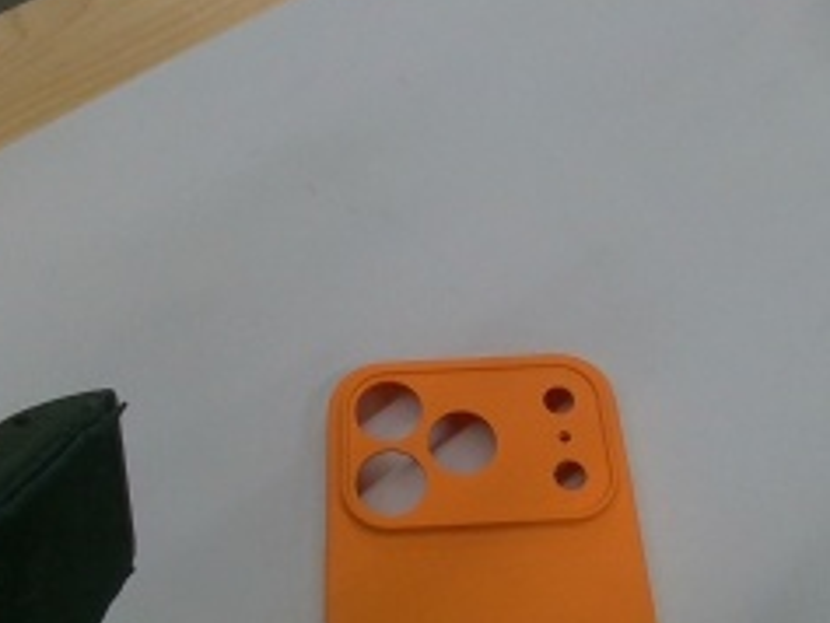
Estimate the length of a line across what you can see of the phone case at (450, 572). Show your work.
Real size ≈ 7.5 cm
Endpoints: (327, 572), (646, 572)
Size in the image = 646 − 327 = 319 px
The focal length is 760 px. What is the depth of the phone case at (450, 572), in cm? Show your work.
Distance from the camera = focal length × real size ÷ size in the image = 760 × 7.5 ÷ 319 = 17.9 cm
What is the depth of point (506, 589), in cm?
17.6
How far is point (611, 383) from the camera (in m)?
0.211
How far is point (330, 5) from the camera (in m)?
0.286
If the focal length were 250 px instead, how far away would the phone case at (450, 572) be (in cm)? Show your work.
Distance from the camera = focal length × real size ÷ size in the image = 250 × 7.5 ÷ 319 = 5.9 cm
